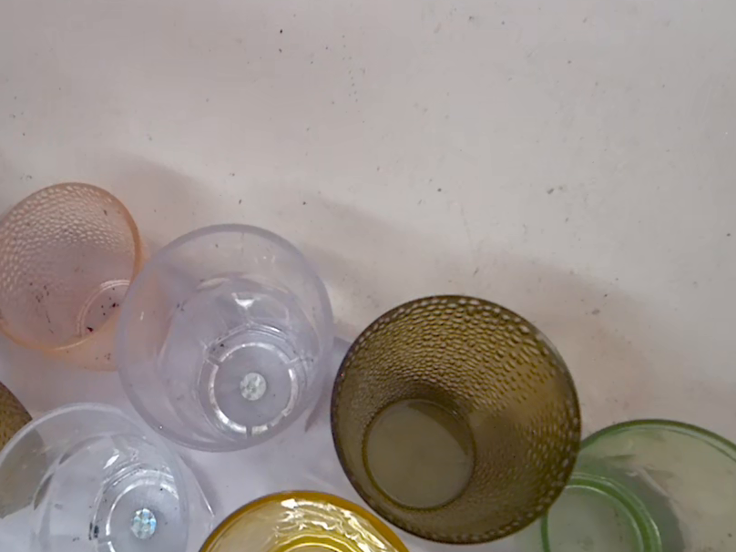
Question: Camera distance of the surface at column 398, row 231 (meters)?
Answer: 0.344 meters

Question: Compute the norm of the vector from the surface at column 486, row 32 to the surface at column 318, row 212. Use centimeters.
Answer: 13.5 centimeters

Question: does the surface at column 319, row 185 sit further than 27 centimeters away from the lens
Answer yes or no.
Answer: Yes

